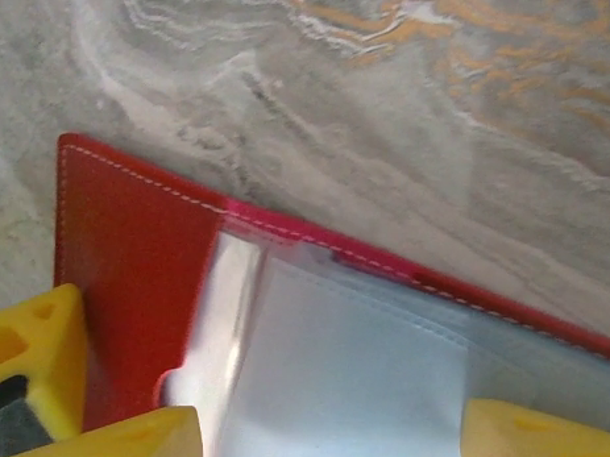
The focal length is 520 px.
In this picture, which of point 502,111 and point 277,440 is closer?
point 502,111

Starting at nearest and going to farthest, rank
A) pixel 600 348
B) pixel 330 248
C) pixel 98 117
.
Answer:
pixel 600 348 → pixel 330 248 → pixel 98 117

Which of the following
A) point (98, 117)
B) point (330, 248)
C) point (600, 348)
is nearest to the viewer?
point (600, 348)

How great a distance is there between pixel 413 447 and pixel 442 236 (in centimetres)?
4.2

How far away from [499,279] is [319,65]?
54mm

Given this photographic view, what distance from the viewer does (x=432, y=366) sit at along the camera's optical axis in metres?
0.096

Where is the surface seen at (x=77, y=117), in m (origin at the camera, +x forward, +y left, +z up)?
(0.138, 0.060, 0.029)

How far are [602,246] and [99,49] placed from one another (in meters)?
0.120

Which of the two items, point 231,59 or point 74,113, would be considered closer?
point 231,59

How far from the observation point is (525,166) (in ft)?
0.283

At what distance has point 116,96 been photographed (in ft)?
0.424

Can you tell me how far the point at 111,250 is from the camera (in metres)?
0.135

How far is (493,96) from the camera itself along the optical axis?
0.087 metres

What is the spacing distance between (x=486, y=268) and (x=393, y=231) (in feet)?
0.062

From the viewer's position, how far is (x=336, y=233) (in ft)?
0.349

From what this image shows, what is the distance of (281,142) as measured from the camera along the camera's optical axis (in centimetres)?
10.9

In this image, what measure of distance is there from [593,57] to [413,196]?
0.122 feet

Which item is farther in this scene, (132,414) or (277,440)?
(132,414)

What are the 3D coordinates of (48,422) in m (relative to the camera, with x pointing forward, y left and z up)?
(0.118, 0.058, -0.044)

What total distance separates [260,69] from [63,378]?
3.39 inches

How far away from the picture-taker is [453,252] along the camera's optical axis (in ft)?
0.312

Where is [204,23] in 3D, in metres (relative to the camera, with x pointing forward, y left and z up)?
(0.113, 0.022, 0.045)

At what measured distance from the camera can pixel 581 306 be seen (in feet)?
0.282
